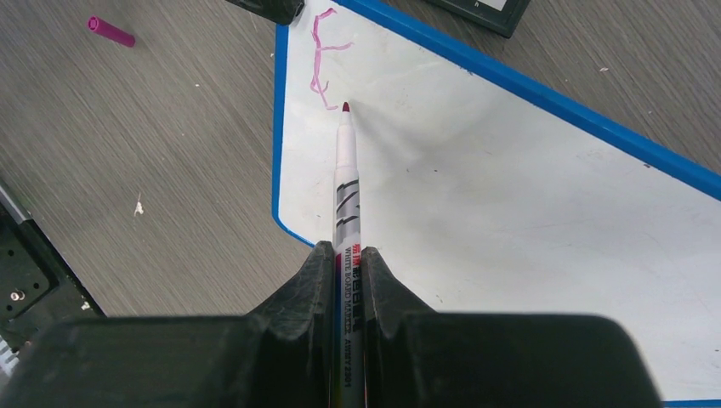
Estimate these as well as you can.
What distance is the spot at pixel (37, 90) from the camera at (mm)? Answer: 343mm
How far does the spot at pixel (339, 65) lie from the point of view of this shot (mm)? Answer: 150mm
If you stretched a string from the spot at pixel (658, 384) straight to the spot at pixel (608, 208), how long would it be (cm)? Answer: 15.8cm
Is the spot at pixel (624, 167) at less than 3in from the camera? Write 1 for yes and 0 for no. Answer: 0
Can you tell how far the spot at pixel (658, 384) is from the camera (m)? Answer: 0.223m
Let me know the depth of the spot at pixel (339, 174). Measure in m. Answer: 0.141m
